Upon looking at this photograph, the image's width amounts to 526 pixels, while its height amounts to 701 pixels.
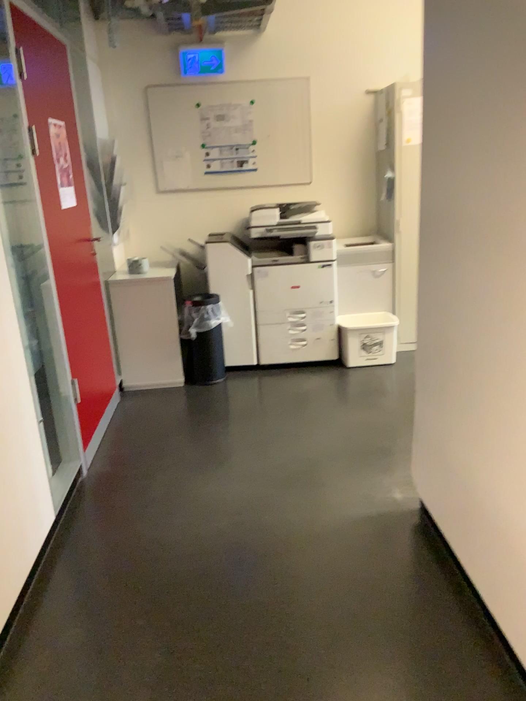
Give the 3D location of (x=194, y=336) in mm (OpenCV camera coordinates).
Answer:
(-452, -40, 3908)

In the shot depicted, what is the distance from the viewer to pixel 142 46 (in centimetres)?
420

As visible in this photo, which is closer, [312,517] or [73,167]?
[312,517]

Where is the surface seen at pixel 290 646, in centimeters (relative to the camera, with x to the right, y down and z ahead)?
(9, 92, 177)

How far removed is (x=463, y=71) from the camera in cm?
163

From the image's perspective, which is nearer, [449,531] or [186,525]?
[449,531]

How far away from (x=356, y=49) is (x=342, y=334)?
6.98 feet

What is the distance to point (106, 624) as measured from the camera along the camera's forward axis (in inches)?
75.2

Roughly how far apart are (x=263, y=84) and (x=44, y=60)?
6.35ft

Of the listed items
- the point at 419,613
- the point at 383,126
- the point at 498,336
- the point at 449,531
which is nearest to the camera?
the point at 498,336

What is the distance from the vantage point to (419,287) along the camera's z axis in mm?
2002

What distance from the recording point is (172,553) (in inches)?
88.3

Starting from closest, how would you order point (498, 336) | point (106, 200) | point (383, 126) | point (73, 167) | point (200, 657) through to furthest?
point (498, 336), point (200, 657), point (73, 167), point (106, 200), point (383, 126)

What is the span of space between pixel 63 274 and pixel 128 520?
4.04ft

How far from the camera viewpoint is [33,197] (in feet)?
8.06

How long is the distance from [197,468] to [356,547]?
38.4 inches

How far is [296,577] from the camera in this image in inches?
81.4

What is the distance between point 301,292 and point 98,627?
266cm

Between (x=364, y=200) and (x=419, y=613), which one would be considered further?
(x=364, y=200)

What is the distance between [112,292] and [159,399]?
2.55 ft

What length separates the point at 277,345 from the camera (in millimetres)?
4195

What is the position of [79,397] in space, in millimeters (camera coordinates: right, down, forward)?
(-904, 269, 2887)

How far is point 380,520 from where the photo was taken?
236 centimetres
